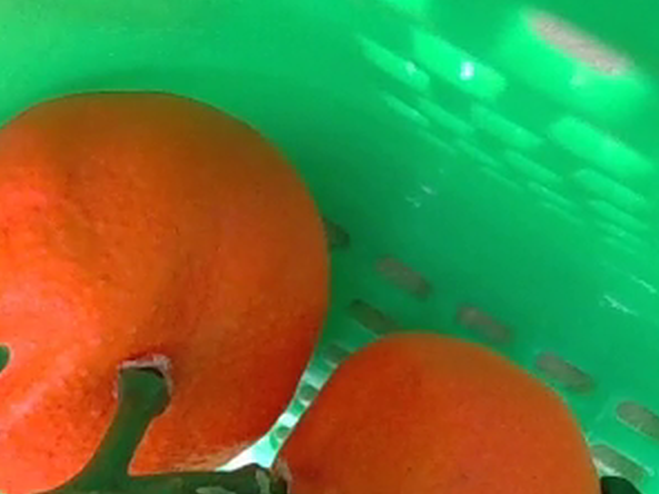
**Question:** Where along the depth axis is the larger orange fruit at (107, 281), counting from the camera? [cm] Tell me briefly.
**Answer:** 9.0 centimetres or so.

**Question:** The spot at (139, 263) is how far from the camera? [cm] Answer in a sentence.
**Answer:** It's 9.1 centimetres away.

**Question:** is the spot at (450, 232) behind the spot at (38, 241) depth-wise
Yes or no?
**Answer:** yes

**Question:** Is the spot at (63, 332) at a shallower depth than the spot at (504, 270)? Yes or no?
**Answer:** yes

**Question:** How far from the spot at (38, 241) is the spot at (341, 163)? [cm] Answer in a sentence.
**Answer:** My estimate is 4.2 centimetres.

